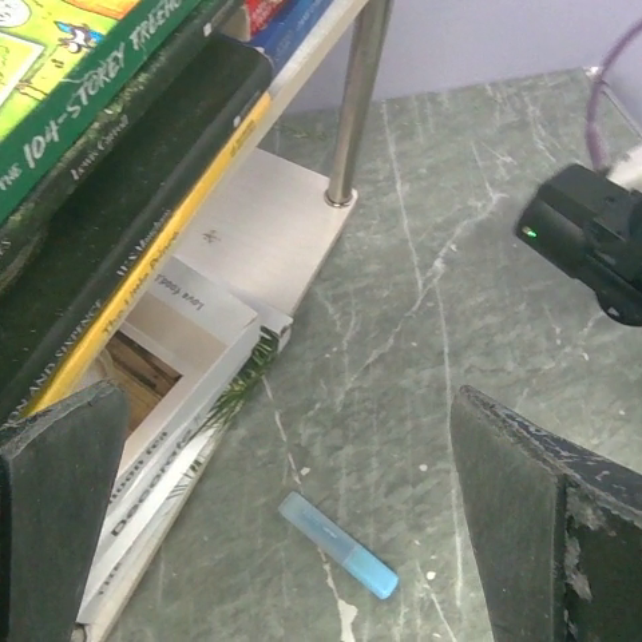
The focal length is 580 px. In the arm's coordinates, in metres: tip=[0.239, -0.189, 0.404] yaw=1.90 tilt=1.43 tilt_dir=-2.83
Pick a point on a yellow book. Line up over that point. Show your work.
Yellow book: pixel (90, 344)
Where the gripper would land: (255, 582)
Error right in the picture ≈ -0.065 m
Error up in the picture ≈ 0.032 m
Picture right, in the arm's axes = (cos(yaw), sin(yaw)) = (cos(1.90), sin(1.90)) = (-0.323, 0.946)
Picture up, in the arm's axes = (-sin(yaw), cos(yaw)) = (-0.946, -0.323)
Move = error right × picture right + error up × picture up = -0.065 × (-0.323, 0.946) + 0.032 × (-0.946, -0.323) = (-0.009, -0.072) m
Goal = tip + move = (0.239, -0.189) + (-0.009, -0.072) = (0.230, -0.261) m
Length of the move = √((-0.009)² + (-0.072)²) = 0.073 m
Lined up to begin with (within 0.02 m)? 0.073 ≥ 0.02, so no
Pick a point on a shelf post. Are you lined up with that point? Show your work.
Shelf post: pixel (369, 27)
Where the gripper would land: (255, 582)
Error right in the picture ≈ 0.060 m
Error up in the picture ≈ 0.355 m
Picture right, in the arm's axes = (cos(yaw), sin(yaw)) = (cos(1.90), sin(1.90)) = (-0.323, 0.946)
Picture up, in the arm's axes = (-sin(yaw), cos(yaw)) = (-0.946, -0.323)
Move = error right × picture right + error up × picture up = 0.060 × (-0.323, 0.946) + 0.355 × (-0.946, -0.323) = (-0.355, -0.058) m
Goal = tip + move = (0.239, -0.189) + (-0.355, -0.058) = (-0.116, -0.247) m
Length of the move = √((-0.355)² + (-0.058)²) = 0.360 m
Lined up (within 0.02 m)? 0.360 ≥ 0.02, so no
